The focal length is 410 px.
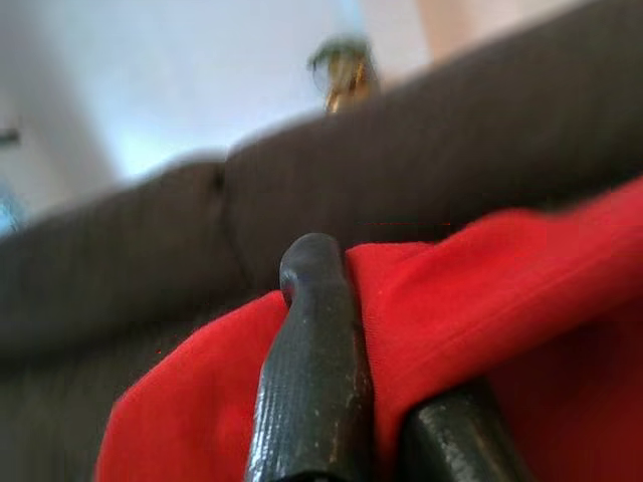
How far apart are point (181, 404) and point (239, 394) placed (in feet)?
0.040

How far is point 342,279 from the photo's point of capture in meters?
0.070

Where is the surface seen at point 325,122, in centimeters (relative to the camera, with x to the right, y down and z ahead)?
(-0.1, -15.2, 53.2)

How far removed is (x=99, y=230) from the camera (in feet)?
1.873

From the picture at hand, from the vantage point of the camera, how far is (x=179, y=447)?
7.3 centimetres

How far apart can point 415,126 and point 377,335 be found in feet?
1.511

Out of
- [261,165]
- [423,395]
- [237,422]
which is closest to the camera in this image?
[423,395]

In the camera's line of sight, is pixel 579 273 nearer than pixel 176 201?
Yes

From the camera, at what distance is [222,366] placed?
0.275 ft

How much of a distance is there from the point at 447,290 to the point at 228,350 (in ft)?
0.158

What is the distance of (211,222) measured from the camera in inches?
22.10

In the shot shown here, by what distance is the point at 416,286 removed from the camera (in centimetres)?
6.8

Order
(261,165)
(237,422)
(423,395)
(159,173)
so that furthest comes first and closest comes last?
(159,173)
(261,165)
(237,422)
(423,395)

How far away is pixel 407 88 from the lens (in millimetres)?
507

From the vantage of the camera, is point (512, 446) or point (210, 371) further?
point (210, 371)

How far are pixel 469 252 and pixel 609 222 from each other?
2.7cm

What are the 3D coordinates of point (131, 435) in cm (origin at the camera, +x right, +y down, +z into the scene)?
(-3.8, 3.8, 7.8)

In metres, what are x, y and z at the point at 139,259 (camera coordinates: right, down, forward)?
(-0.258, 0.029, 0.563)

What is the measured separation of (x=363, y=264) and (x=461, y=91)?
0.462m

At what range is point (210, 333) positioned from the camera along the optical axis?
0.094 m

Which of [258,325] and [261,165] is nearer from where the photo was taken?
[258,325]

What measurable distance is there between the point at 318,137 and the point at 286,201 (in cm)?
9.1

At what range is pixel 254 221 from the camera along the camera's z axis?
0.538 meters
